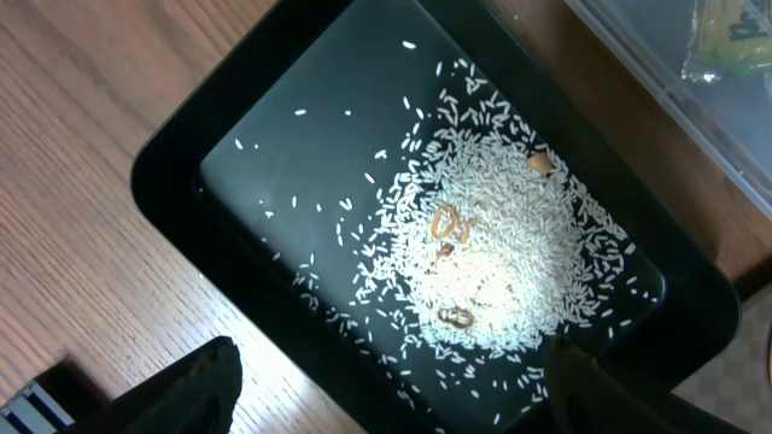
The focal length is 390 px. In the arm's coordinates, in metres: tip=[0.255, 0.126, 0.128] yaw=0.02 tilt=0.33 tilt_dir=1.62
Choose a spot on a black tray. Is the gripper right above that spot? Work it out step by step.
Black tray: at (197, 203)
Spot straight below the gripper: (389, 247)
Gap right in the picture ~ -0.114 m
Gap up in the picture ~ 0.024 m
Picture right, in the arm's axes = (cos(yaw), sin(yaw)) = (cos(0.02), sin(0.02)) = (1.000, 0.020)
Picture up, in the arm's axes = (-sin(yaw), cos(yaw)) = (-0.020, 1.000)
Move = gap right * picture right + gap up * picture up = -0.114 * (1.000, 0.020) + 0.024 * (-0.020, 1.000) = (-0.114, 0.022) m
Target = tip + move = (0.255, 0.126) + (-0.114, 0.022) = (0.141, 0.148) m
Length of the move = sqrt((-0.114)**2 + 0.022**2) = 0.116 m
Lined up (within 0.02 m)? 0.116 >= 0.02, so no
